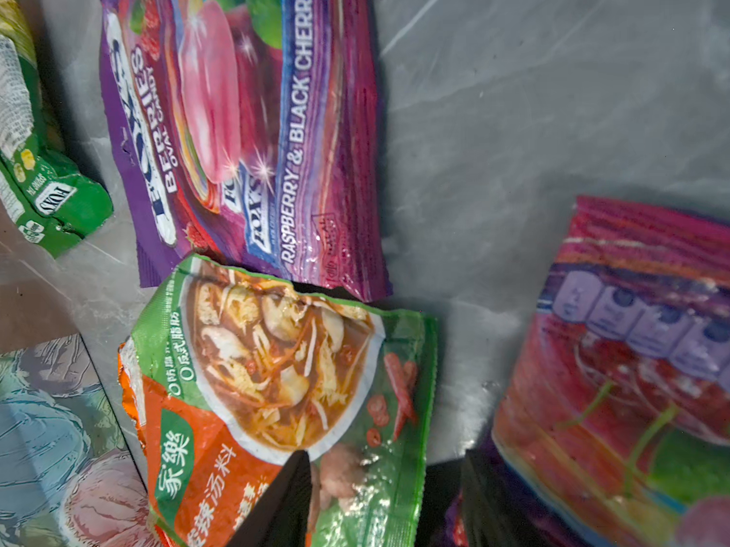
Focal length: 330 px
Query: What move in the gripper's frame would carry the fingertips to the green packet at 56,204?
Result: It's 8.9 in to the left, 1.2 in up and 6.5 in forward in the gripper's frame.
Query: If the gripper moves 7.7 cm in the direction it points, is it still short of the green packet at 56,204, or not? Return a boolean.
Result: True
